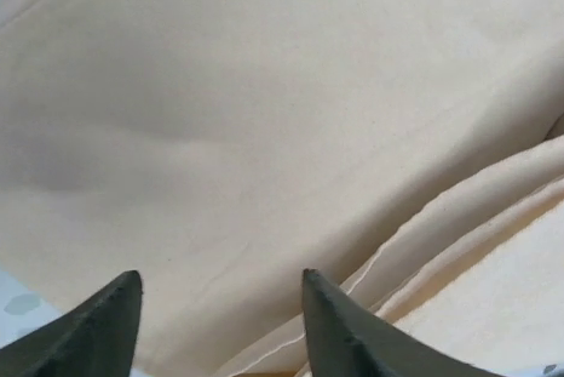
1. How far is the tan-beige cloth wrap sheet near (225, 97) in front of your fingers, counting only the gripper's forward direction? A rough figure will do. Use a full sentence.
Looking down the gripper's axis, the fingertips are behind the tan-beige cloth wrap sheet near (225, 97) by 7 centimeters.
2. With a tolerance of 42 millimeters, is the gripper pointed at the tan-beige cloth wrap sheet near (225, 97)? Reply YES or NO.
YES
